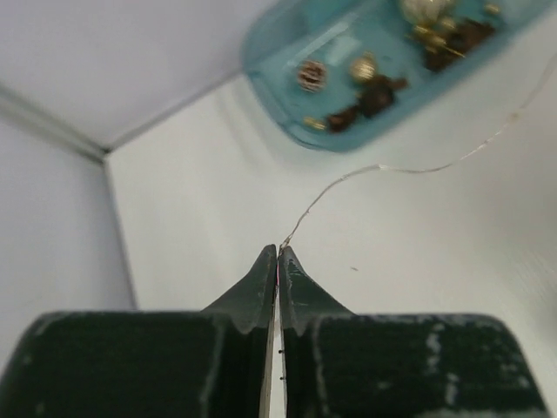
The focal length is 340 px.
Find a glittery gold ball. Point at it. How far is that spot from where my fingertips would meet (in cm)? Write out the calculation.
Where the fingertips would meet: pixel (277, 252), depth: about 14.9 cm
Glittery gold ball: pixel (364, 65), depth: about 47.0 cm
Forward = object depth - fingertip depth = 47.0 - 14.9 = 32.1 cm
Right of the fingertips: about 11.7 cm
Down from the fingertips: about -22.0 cm
Straight-line distance = sqrt(forward^2 + right^2 + down^2) = sqrt(32.1^2 + 11.7^2 + (-22.0)^2) = 40.6 cm
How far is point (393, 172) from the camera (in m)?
0.442
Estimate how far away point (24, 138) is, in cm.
50.0
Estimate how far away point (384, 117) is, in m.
0.380
